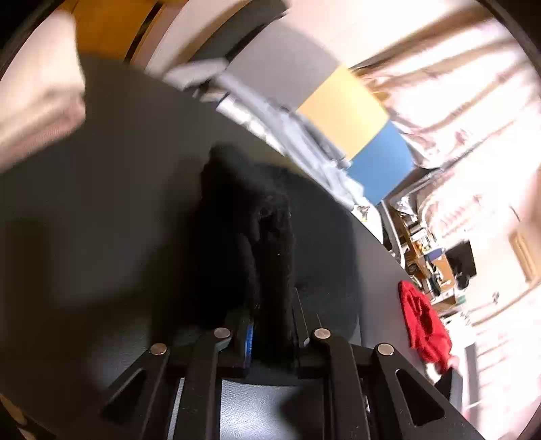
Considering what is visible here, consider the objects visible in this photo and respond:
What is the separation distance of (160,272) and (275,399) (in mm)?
193

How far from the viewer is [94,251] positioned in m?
0.149

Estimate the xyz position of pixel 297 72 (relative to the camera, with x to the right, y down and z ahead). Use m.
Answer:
(0.129, -0.750, 0.736)

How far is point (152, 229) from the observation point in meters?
0.203

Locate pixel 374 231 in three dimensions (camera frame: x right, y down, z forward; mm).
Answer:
(553, -24, 1001)

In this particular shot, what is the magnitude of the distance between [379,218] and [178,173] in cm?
116.6

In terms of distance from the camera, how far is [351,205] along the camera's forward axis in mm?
869

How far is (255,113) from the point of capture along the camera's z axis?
69.4 cm

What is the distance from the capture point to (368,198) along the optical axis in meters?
1.176

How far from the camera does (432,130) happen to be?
89.6cm

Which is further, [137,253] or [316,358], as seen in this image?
[137,253]

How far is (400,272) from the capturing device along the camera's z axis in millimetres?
753

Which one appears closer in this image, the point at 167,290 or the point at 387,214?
the point at 167,290

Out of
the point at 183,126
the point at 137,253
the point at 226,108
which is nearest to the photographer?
the point at 137,253

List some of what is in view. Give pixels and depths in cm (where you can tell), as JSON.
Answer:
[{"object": "cream cloth", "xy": [37, 101]}, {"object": "red cloth", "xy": [422, 317], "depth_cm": 59.8}]

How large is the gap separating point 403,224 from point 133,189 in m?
1.693

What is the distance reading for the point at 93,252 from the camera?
0.148 meters

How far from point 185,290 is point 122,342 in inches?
3.41
